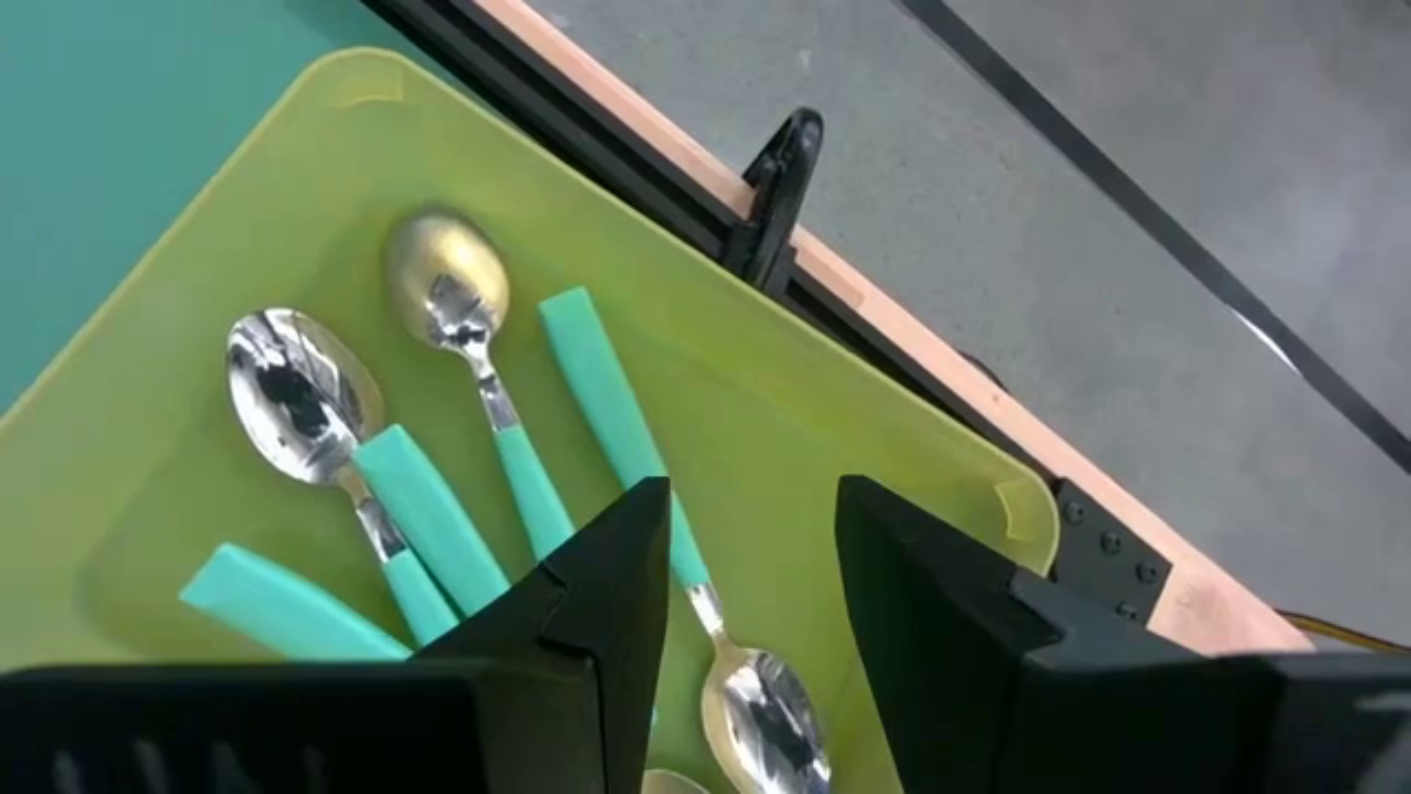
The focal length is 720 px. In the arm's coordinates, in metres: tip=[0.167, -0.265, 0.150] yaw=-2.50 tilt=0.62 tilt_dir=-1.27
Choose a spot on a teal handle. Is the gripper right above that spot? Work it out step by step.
Teal handle: pixel (248, 592)
Spot straight below the gripper: (636, 544)
Gap right in the picture: about -0.112 m
Gap up in the picture: about -0.015 m
Picture right, in the arm's axes = (cos(yaw), sin(yaw)) = (cos(-2.50), sin(-2.50)) = (-0.801, -0.598)
Picture up, in the arm's axes = (-sin(yaw), cos(yaw)) = (0.598, -0.801)
Move = gap right * picture right + gap up * picture up = -0.112 * (-0.801, -0.598) + (-0.015) * (0.598, -0.801) = (0.081, 0.079) m
Target = tip + move = (0.167, -0.265) + (0.081, 0.079) = (0.248, -0.186) m
Distance to move = sqrt(0.081^2 + 0.079^2) = 0.113 m
Lined up (within 0.02 m)? 0.113 >= 0.02, so no
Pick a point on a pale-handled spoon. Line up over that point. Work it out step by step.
Pale-handled spoon: pixel (757, 709)
Spot straight below the gripper: (636, 544)
Gap right in the picture: about 0.040 m
Gap up in the picture: about -0.054 m
Picture right, in the arm's axes = (cos(yaw), sin(yaw)) = (cos(-2.50), sin(-2.50)) = (-0.801, -0.598)
Picture up, in the arm's axes = (-sin(yaw), cos(yaw)) = (0.598, -0.801)
Move = gap right * picture right + gap up * picture up = 0.040 * (-0.801, -0.598) + (-0.054) * (0.598, -0.801) = (-0.064, 0.019) m
Target = tip + move = (0.167, -0.265) + (-0.064, 0.019) = (0.103, -0.246) m
Distance to move = sqrt((-0.064)^2 + 0.019^2) = 0.067 m
Lined up before the move (within 0.02 m)? 0.067 >= 0.02, so no
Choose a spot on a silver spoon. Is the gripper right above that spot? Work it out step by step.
Silver spoon: pixel (305, 395)
Spot straight below the gripper: (636, 544)
Gap right in the picture: about -0.102 m
Gap up in the picture: about 0.041 m
Picture right, in the arm's axes = (cos(yaw), sin(yaw)) = (cos(-2.50), sin(-2.50)) = (-0.801, -0.598)
Picture up, in the arm's axes = (-sin(yaw), cos(yaw)) = (0.598, -0.801)
Move = gap right * picture right + gap up * picture up = -0.102 * (-0.801, -0.598) + 0.041 * (0.598, -0.801) = (0.106, 0.028) m
Target = tip + move = (0.167, -0.265) + (0.106, 0.028) = (0.273, -0.237) m
Distance to move = sqrt(0.106^2 + 0.028^2) = 0.110 m
Lined up (within 0.02 m)? 0.110 >= 0.02, so no
